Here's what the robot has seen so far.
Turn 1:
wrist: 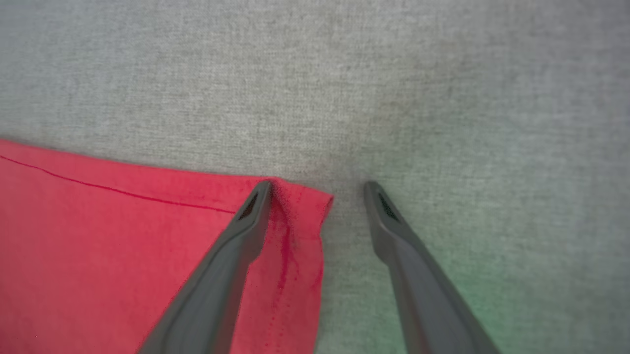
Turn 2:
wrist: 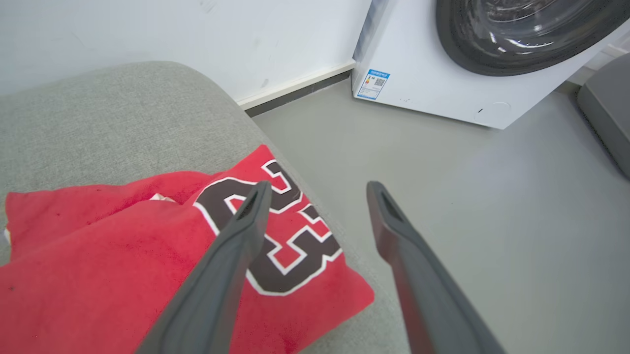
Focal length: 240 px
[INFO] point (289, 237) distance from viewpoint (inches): 6
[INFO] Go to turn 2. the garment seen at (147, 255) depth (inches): 5
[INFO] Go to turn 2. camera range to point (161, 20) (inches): 15
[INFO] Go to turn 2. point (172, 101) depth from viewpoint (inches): 10
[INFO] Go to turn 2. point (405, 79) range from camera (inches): 28
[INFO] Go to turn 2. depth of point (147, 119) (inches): 9
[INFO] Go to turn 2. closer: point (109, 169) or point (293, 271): point (293, 271)
